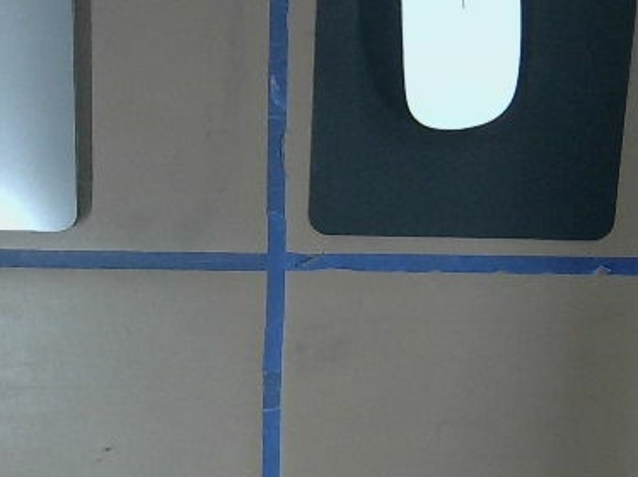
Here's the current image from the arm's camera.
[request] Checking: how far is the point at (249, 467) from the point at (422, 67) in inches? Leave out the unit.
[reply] 9.3
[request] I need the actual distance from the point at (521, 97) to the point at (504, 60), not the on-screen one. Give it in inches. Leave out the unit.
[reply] 1.3
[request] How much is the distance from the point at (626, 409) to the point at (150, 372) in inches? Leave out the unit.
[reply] 10.6
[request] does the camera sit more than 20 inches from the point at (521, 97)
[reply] No
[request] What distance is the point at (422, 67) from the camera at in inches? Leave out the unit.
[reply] 16.0
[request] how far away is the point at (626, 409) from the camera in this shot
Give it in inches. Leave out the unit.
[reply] 18.1
